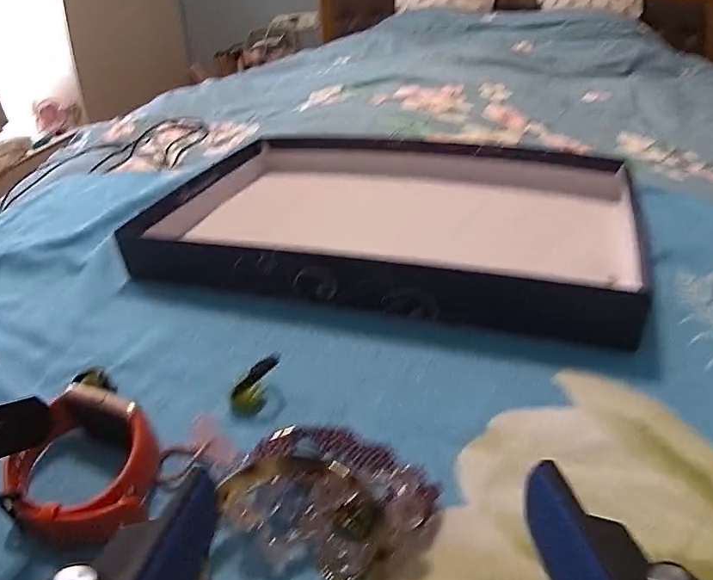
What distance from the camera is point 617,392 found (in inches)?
7.58

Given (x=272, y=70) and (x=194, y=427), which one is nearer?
(x=194, y=427)

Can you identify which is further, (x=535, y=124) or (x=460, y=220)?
(x=535, y=124)

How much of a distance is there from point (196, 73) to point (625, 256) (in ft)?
9.938

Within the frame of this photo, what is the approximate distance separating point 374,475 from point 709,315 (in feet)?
0.635

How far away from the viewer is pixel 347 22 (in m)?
2.299

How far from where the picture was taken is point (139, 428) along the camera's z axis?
0.577 ft

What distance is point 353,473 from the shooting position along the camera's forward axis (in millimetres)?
154

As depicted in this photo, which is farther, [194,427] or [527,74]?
[527,74]

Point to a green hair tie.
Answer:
[250, 391]

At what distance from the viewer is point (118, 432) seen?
186mm

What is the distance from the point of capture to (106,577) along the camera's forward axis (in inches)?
2.76

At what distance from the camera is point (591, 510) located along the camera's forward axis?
14.9 cm

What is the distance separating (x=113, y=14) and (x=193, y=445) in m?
2.829

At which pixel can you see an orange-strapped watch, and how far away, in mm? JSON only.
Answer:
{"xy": [117, 486], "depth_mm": 158}

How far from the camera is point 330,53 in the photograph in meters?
1.662

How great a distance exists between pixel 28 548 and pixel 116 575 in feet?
0.408

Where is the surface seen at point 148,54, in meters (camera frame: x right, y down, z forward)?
(-1.140, -1.317, 2.553)

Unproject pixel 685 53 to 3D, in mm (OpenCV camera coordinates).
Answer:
(1313, -995, 1684)
